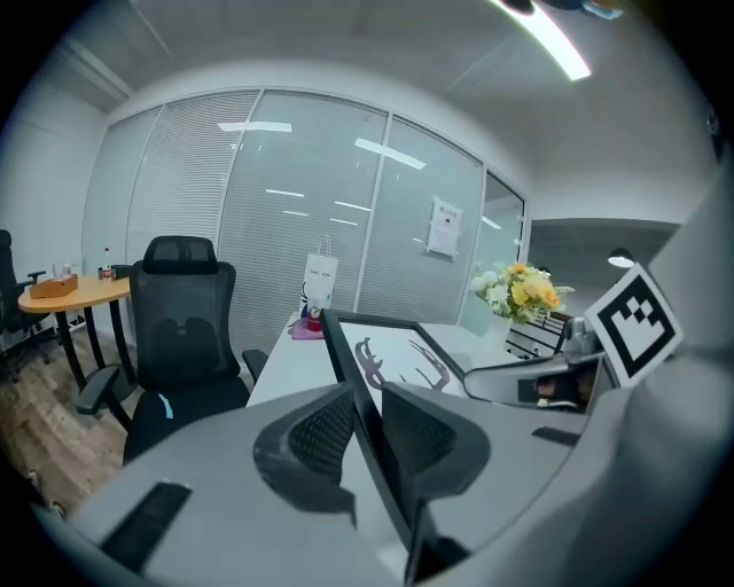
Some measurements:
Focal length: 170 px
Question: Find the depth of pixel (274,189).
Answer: The camera is 104.6cm from pixel (274,189).

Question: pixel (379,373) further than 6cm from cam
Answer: Yes

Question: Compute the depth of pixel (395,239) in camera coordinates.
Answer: I'd say 133.0cm.

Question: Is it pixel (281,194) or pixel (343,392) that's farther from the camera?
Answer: Pixel (281,194) is further away.

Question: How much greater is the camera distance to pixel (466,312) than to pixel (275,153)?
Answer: Pixel (466,312) is 76.5cm farther back.

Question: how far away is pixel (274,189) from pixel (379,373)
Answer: 139.9cm or so.

